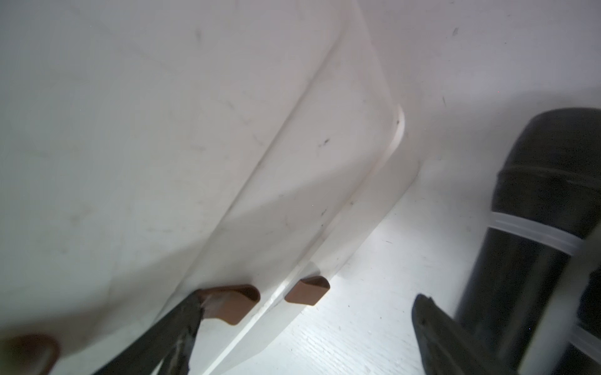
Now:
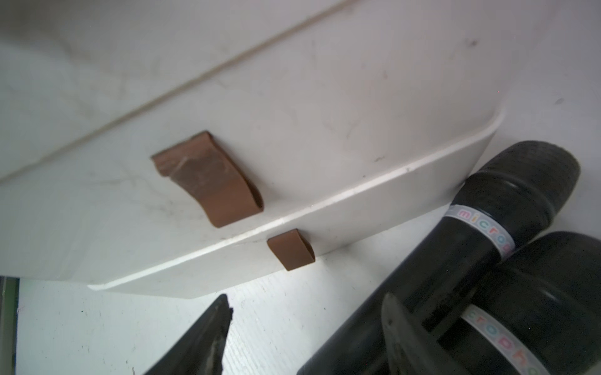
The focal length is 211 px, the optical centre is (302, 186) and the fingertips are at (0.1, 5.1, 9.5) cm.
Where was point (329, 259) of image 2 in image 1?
[345, 271]
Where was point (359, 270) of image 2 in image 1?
[371, 269]
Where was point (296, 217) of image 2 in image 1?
[295, 274]
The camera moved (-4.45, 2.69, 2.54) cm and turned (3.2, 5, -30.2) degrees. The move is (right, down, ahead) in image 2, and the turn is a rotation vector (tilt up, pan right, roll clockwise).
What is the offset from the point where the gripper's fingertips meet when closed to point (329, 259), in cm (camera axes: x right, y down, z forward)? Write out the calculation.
Match in image 1: (345, 271)
Lens distortion: small
Without the rotation = (345, 271) rotated by (-3.2, -5, 30.2) degrees = (275, 290)
Shift in x = 275 - 329 = -54 px
Pixels from centre = 275 - 302 = -27 px
Depth = (focal length * move right - pixels from centre * move ahead) / shift = (211 * (-4.45) - (-27) * 2.54) / (-54) = (-938.95 - (-68.58)) / (-54) = -870.37 / (-54) = 16.1 cm
Right of the camera ≈ 2.1 cm
Down from the camera ≈ 5.2 cm
Offset = (right, down, depth) - fingertips = (2.1, 5.2, 16.1) - (0.1, 5.1, 9.5) = (2.0, 0.1, 6.6) cm
Between the fingers? no
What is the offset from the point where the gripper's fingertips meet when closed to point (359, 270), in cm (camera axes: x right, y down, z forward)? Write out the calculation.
Match in image 1: (371, 269)
Lens distortion: small
Without the rotation = (371, 269) rotated by (-3.2, -5, 30.2) degrees = (299, 300)
Shift in x = 299 - 359 = -60 px
Pixels from centre = 299 - 302 = -3 px
Depth = (focal length * move right - pixels from centre * move ahead) / shift = (211 * (-4.45) - (-3) * 2.54) / (-60) = (-938.95 - (-7.62)) / (-60) = -931.33 / (-60) = 15.5 cm
Right of the camera ≈ 4.2 cm
Down from the camera ≈ 5.7 cm
Offset = (right, down, depth) - fingertips = (4.2, 5.7, 15.5) - (0.1, 5.1, 9.5) = (4.1, 0.6, 6.0) cm
Between the fingers? no
